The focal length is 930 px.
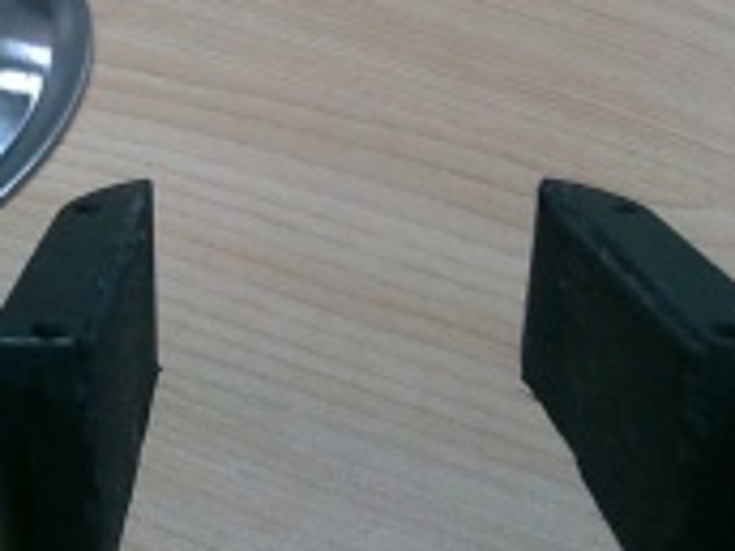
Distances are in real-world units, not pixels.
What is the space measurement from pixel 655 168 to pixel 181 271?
0.114m

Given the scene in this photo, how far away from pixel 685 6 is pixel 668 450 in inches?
8.19

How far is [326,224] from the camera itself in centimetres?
20.8

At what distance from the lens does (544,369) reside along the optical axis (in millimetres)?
110

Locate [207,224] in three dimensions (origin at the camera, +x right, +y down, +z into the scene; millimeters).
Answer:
(-36, -12, 205)

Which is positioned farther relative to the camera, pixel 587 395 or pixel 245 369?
pixel 245 369

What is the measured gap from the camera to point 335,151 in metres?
0.220

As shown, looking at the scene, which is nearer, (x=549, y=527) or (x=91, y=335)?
(x=91, y=335)

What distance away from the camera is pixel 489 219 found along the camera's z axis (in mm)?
213

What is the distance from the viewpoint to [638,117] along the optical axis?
234mm

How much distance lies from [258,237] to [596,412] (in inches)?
4.80

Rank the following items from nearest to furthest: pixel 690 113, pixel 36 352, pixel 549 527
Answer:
1. pixel 36 352
2. pixel 549 527
3. pixel 690 113

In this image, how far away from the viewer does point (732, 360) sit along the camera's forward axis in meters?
0.075

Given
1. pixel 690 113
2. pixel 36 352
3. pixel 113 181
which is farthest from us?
pixel 690 113

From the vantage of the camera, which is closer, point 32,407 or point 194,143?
point 32,407

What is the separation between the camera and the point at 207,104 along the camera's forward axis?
0.736 feet

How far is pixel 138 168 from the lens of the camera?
0.694 ft

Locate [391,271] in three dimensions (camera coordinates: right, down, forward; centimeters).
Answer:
(0.4, -0.1, 20.3)

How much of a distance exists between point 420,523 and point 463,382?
30mm

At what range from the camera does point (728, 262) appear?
0.212m

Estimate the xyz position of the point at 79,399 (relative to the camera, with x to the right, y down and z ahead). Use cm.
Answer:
(-2.3, 1.0, 7.2)

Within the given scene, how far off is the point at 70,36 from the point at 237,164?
59 millimetres

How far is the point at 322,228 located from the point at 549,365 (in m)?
0.107
